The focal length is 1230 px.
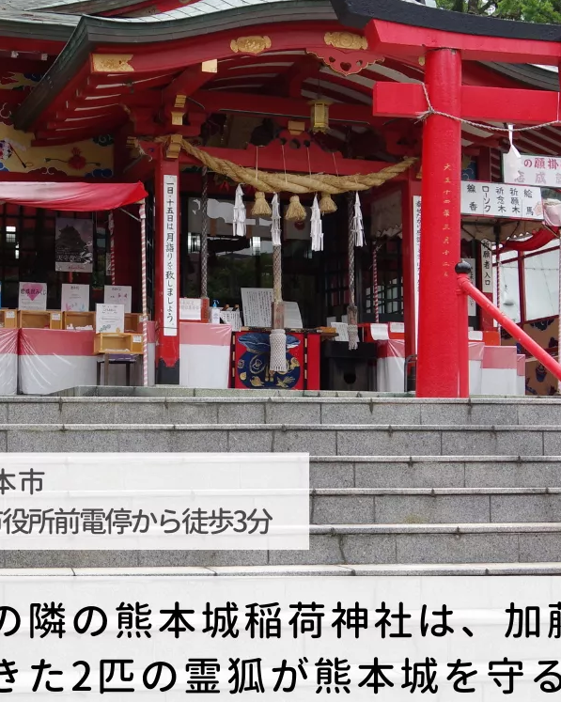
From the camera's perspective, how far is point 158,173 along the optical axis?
41.5ft

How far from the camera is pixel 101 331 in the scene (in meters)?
12.8

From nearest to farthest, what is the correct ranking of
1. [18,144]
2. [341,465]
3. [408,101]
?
[341,465] < [408,101] < [18,144]

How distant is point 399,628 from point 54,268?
31.9ft

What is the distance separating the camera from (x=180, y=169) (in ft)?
42.5

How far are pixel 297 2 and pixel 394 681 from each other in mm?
8211

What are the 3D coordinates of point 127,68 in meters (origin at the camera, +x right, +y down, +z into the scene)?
(-1.45, -2.67, 11.51)

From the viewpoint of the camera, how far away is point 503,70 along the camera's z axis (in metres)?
12.7

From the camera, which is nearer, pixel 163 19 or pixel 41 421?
pixel 41 421

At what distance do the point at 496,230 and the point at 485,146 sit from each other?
1041mm

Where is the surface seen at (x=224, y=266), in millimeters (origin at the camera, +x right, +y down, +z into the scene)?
(-669, -1002, 14607)

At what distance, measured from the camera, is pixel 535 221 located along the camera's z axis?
45.0ft

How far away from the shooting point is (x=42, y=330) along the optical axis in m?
12.9

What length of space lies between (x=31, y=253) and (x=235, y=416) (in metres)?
7.07

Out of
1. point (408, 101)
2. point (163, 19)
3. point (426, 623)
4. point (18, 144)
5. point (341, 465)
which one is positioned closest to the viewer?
point (426, 623)

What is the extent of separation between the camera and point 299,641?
16.2ft

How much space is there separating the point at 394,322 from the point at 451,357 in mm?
5236

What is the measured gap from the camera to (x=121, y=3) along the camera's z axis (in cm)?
1350

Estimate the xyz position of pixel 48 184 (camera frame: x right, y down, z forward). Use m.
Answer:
(-2.34, -1.68, 12.40)

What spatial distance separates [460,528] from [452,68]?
4474 millimetres

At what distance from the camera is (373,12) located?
353 inches

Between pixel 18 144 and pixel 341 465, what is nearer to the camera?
pixel 341 465
